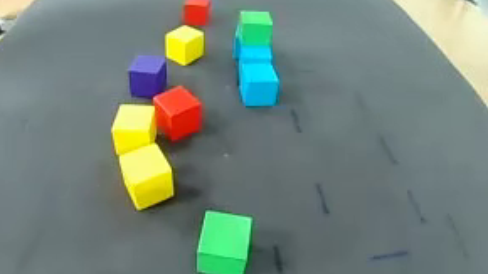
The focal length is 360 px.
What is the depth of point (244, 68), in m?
0.329
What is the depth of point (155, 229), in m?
0.239
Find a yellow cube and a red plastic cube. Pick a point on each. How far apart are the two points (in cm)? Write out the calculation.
Yellow cube: pixel (145, 168), depth ~ 23.4 cm
Red plastic cube: pixel (179, 111), depth ~ 27.7 cm
Difference in the image plane ~ 4.8 cm
Depth difference = 27.7 - 23.4 = 4.3 cm
Total distance = sqrt(difference in the image plane**2 + depth difference**2) = sqrt(4.8**2 + 4.3**2) = 6.4 cm
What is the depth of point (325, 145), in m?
0.318
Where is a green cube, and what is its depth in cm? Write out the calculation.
Position in the image: (224, 236)
Edge pixels: (198, 240), (248, 249)
Span in pixels = sqrt((248 - 198)**2 + (249 - 240)**2) = 51 px
Physical span ~ 3.0 cm
Distance = focal length * physical span / span in pixels = 360 * 3.0 / 51 = 21.2 cm
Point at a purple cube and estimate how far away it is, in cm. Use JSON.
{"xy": [148, 68], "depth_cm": 30.9}
